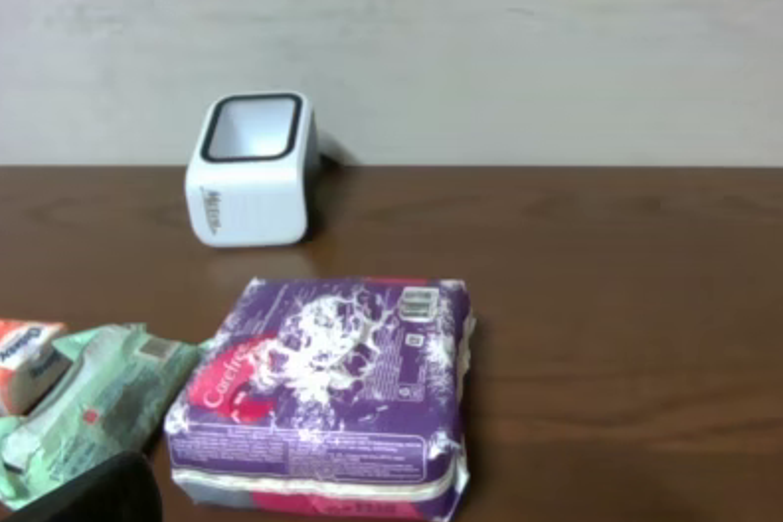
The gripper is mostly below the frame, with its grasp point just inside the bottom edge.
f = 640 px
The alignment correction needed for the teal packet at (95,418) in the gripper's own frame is 0.170 m to the left and 0.114 m down.
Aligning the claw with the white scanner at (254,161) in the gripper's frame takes 0.156 m to the left and 0.054 m down.
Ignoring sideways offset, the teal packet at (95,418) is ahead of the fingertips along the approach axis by 0.164 m.
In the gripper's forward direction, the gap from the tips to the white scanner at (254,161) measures 0.381 m.
